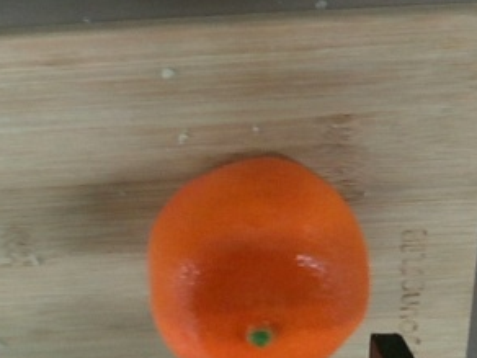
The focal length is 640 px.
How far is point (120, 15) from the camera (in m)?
0.227
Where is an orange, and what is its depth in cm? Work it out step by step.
Pixel: (258, 268)
Edges: (148, 281), (368, 263)
Span in the image = sqrt((368 - 148)^2 + (281 - 263)^2) = 221 px
Real span: about 7.0 cm
Distance from the camera = focal length * real span / span in the image = 640 * 7.0 / 221 = 20.3 cm
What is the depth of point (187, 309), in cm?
19.0
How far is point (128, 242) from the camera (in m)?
0.243
